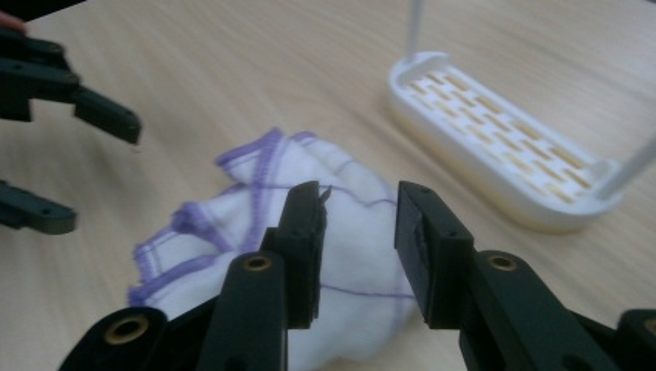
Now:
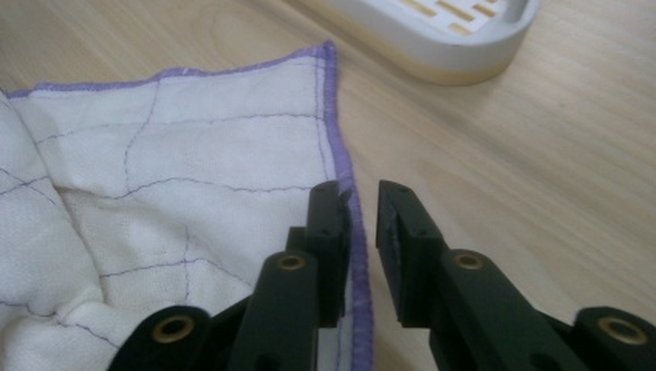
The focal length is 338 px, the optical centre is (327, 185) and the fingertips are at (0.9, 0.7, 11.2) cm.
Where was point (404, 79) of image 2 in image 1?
[503, 220]
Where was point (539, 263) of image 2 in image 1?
out of view
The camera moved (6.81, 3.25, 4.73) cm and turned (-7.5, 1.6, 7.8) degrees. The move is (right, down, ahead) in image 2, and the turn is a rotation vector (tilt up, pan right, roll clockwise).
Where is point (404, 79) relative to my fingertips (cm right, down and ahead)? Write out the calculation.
Match in image 1: (503, 220)
Lens distortion: small
Without the rotation = (503, 220) rotated by (7.5, -1.6, -7.8) degrees = (491, 152)
Shift in x = 491 - 404 = 87 px
Pixels from centre = 491 - 327 = 164 px
Depth = (focal length * move right - pixels from centre * move ahead) / shift = (338 * 6.81 - 164 * 4.73) / 87 = (2301.78 - 775.72) / 87 = 1526.06 / 87 = 17.5 cm
Right of the camera = (x - centre x) * depth / focal length = (404 - 327) * 17.5 / 338 = 4.0 cm
Down from the camera = (y - centre y) * depth / focal length = (79 - 185) * 17.5 / 338 = -5.5 cm
Offset = (right, down, depth) - fingertips = (4.0, -5.5, 17.5) - (0.9, 0.7, 11.2) = (3.1, -6.2, 6.3) cm
Is that point where the fingertips would close? no
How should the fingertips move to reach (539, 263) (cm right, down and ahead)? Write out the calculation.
Match in image 1: out of view, so can't triangulate
Depth ≈ 12.4 cm
Right of the camera = (x - centre x) * depth / focal length = (539 - 327) * 12.4 / 338 = 7.8 cm
Down from the camera = (y - centre y) * depth / focal length = (263 - 185) * 12.4 / 338 = 2.9 cm
Offset = (right, down, depth) - fingertips = (7.8, 2.9, 12.4) - (0.9, 0.7, 11.2) = (6.9, 2.2, 1.2) cm
Is that point where the fingertips would close? no
